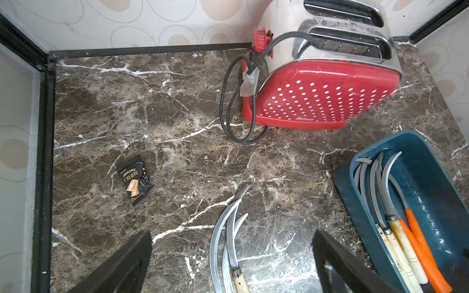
fingers to the small black snack packet forward along the gripper's axis: 20.2 centimeters
the small black snack packet L-R distance from jaws: left 19.5 centimeters
